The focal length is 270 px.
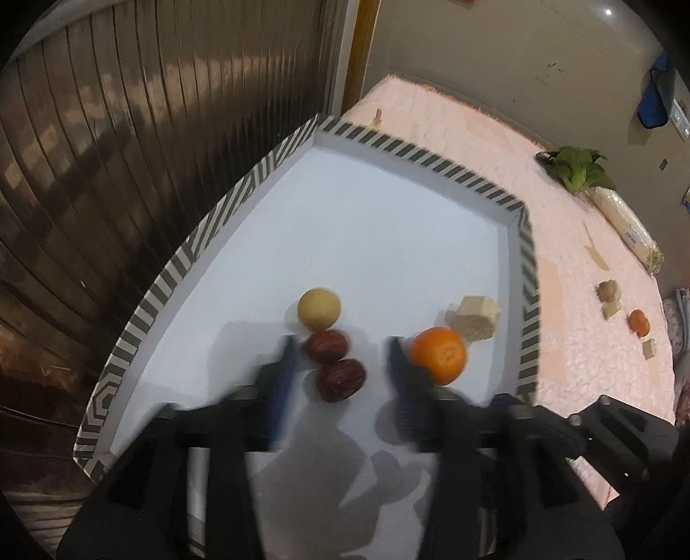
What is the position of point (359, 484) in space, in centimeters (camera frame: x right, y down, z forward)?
(1.0, 11.2, 11.3)

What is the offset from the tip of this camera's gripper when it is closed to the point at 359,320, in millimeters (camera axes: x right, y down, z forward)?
(11, -10, 33)

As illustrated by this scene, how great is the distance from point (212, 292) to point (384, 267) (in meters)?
0.12

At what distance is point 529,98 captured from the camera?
451mm

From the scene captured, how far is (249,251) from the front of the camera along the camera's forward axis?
0.18 m

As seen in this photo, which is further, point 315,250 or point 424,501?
point 315,250

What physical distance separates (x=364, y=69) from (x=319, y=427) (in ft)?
2.62

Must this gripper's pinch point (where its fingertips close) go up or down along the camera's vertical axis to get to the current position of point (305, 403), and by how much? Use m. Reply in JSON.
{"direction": "down", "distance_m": 0.033}

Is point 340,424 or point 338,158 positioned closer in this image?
point 340,424

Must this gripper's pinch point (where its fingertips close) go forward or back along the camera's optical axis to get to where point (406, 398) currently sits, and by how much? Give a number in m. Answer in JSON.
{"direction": "back", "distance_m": 0.046}

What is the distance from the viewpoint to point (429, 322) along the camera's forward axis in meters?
0.17

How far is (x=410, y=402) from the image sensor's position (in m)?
0.08

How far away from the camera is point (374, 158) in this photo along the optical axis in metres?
0.24

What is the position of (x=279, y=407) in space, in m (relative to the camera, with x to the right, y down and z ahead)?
(-0.020, 0.042, 0.080)

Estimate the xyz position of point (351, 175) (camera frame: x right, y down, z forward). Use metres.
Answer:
(0.009, -0.097, 0.231)

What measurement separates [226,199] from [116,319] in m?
0.20

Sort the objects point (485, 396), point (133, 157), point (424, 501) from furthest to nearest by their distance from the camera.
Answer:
point (133, 157), point (485, 396), point (424, 501)

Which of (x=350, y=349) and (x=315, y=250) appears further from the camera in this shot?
(x=315, y=250)

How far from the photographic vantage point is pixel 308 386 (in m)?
0.14

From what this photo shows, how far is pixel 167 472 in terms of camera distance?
0.04 meters

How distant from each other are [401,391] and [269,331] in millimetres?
90

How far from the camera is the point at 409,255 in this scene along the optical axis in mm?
195

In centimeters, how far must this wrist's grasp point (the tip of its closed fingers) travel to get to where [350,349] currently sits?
2.4

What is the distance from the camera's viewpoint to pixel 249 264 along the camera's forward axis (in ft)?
0.56

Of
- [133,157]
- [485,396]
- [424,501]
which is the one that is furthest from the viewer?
[133,157]

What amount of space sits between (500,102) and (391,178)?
0.62 metres

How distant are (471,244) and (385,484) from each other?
19.8 centimetres
